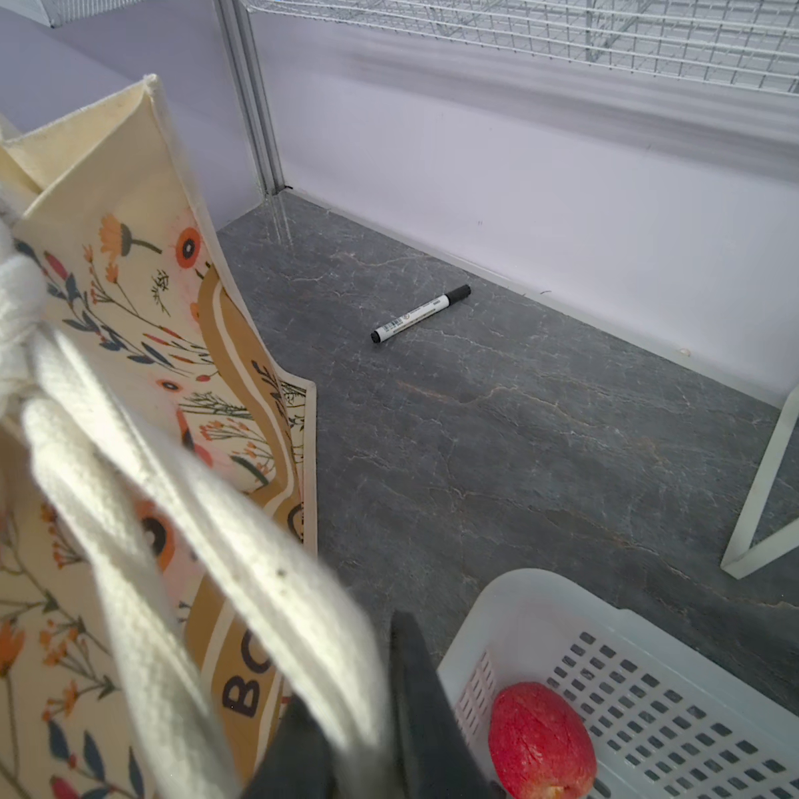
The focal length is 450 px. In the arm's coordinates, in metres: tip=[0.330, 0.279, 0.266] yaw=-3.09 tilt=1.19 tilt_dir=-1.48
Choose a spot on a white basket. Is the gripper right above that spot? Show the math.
White basket: pixel (686, 734)
Where the gripper would land: (361, 640)
Gap right in the picture ≈ 0.147 m
Gap up in the picture ≈ 0.000 m
Picture right, in the arm's axes = (cos(yaw), sin(yaw)) = (cos(-3.09), sin(-3.09)) = (-0.999, -0.052)
Picture up, in the arm's axes = (-sin(yaw), cos(yaw)) = (0.052, -0.999)
Move = gap right * picture right + gap up * picture up = 0.147 * (-0.999, -0.052) + 0.000 * (0.052, -0.999) = (-0.147, -0.008) m
Goal = tip + move = (0.330, 0.279) + (-0.147, -0.008) = (0.183, 0.271) m
Distance to move = sqrt((-0.147)^2 + (-0.008)^2) = 0.147 m
Lined up (within 0.02 m)? 0.147 >= 0.02, so no
